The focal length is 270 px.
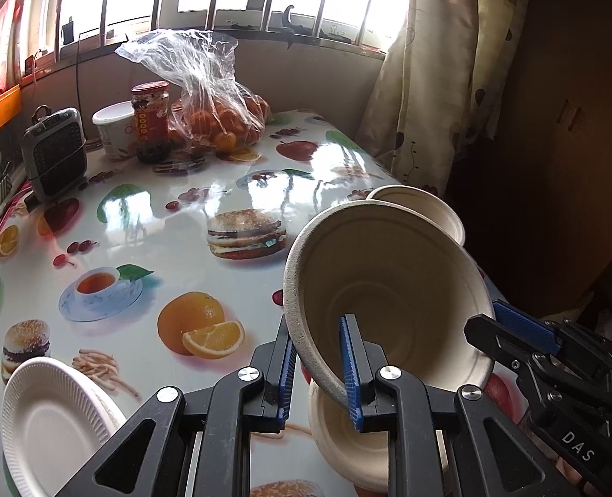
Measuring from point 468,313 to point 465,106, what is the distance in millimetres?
563

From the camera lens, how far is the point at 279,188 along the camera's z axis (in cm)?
38.1

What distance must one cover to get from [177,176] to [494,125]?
1.02 meters

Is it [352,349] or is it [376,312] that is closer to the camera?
[352,349]

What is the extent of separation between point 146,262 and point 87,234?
0.12 meters

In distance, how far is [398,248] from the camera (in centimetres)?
16.9

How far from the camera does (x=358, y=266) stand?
16.8 centimetres

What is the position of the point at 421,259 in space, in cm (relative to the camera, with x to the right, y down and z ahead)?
(7.7, 0.7, 16.7)

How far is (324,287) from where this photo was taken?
154 millimetres

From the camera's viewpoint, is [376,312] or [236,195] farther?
[236,195]

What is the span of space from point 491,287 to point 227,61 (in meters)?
0.60

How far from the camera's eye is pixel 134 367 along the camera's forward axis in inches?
6.86

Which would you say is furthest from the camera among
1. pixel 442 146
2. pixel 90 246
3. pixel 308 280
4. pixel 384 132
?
pixel 384 132

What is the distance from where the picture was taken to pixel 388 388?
7.1 cm

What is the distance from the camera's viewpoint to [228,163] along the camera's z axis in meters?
0.41

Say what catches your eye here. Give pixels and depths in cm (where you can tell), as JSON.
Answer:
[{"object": "white plate", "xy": [48, 423]}, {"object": "small grey appliance", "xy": [55, 154]}, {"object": "red-labelled jar", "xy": [150, 120], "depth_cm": 33.5}, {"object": "table", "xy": [144, 206], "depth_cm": 30.8}, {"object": "white cup", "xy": [114, 128], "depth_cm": 33.5}, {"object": "beige pulp bowl", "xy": [387, 293], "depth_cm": 17.6}]

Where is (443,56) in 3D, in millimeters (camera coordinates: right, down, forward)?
(298, -429, 417)

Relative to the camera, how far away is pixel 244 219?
322 mm
